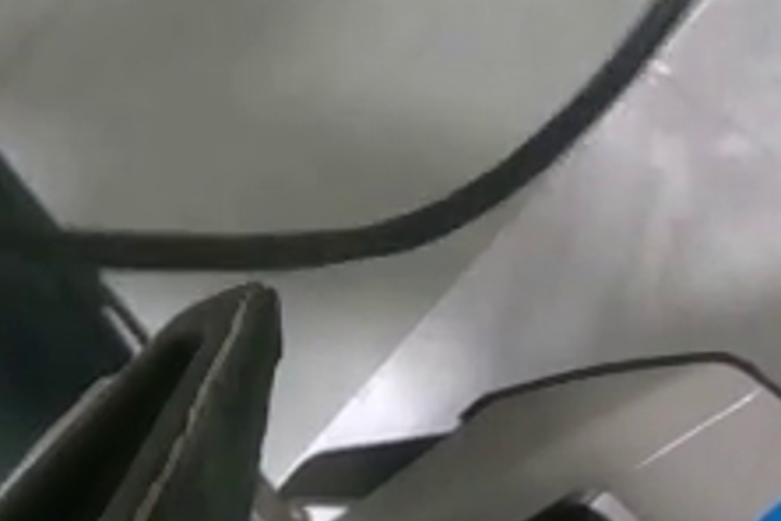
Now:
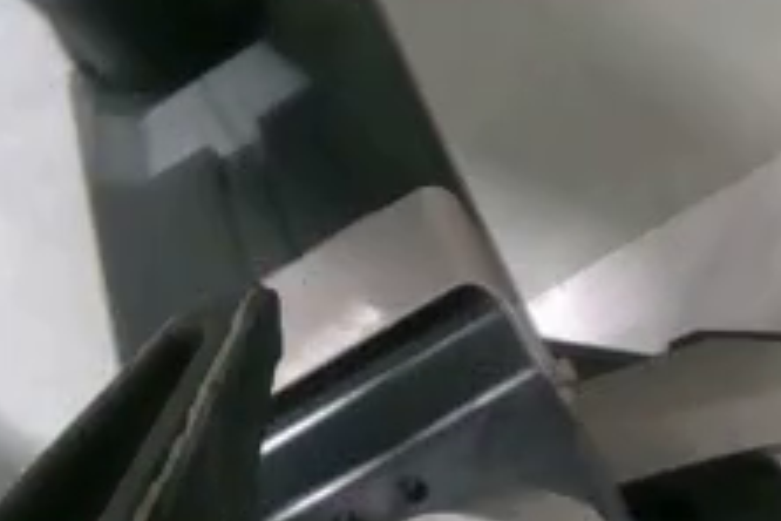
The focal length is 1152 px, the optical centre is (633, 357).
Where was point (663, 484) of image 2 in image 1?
out of view
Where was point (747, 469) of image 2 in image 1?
[561, 520]
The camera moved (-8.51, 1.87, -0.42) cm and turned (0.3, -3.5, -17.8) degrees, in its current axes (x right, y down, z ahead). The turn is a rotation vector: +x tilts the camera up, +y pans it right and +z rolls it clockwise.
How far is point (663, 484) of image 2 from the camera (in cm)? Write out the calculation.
Same point in image 1: out of view, so can't triangulate
Depth ~ 58.9 cm
